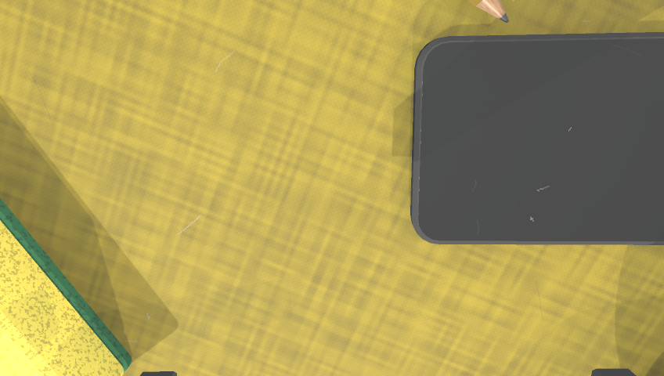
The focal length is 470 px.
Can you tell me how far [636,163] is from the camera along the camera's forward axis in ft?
0.506

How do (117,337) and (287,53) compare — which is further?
(117,337)

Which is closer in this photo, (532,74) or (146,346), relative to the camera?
(532,74)

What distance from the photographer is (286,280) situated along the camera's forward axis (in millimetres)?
181

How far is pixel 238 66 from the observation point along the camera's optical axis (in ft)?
0.527

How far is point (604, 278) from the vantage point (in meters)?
0.174

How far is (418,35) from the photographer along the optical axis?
0.155 m

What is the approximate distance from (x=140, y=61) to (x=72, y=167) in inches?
1.90

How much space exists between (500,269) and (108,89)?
0.157m

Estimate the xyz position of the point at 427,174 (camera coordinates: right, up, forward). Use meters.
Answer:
(0.033, 0.005, 0.159)

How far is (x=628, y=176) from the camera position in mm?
155

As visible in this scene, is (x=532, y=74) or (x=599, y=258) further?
(x=599, y=258)

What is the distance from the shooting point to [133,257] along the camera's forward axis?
7.14 inches

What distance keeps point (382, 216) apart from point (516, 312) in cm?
6.5

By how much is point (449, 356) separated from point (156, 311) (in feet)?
0.387

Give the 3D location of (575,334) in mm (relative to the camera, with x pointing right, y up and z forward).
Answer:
(94, -56, 180)

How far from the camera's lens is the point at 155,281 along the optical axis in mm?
184
